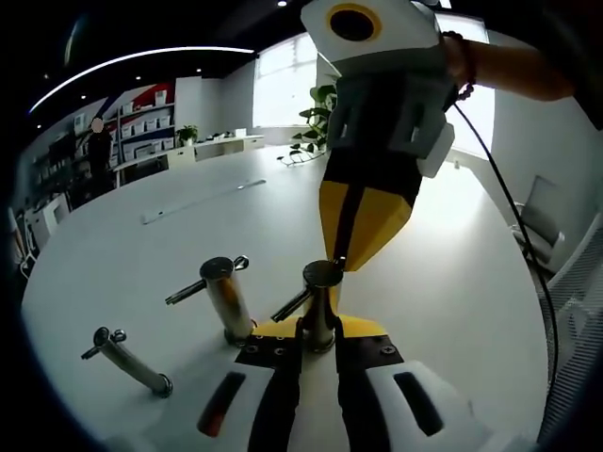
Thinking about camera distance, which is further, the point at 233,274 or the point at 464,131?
the point at 464,131

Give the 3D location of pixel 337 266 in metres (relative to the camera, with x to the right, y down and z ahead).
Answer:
(0.011, 0.019, 0.099)

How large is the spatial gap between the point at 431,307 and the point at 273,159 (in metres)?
0.730

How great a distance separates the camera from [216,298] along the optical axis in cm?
9.2

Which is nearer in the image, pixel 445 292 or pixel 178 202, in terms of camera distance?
pixel 445 292

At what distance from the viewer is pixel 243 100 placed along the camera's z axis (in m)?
3.725

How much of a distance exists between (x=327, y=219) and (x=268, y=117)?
13.602 feet

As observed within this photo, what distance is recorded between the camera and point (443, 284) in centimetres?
17.4

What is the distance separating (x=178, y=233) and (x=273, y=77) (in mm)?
4105

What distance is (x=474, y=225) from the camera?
30.7 cm

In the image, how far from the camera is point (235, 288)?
0.096 meters

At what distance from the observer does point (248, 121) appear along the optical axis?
152.06 inches

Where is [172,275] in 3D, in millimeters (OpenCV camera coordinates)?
(-151, 48, 169)

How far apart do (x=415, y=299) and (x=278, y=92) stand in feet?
13.195

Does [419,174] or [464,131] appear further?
[464,131]

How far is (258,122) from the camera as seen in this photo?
3673 mm

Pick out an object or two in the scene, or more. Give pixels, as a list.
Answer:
- thin cotter pin (287, 305)

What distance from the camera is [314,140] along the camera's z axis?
0.646 metres
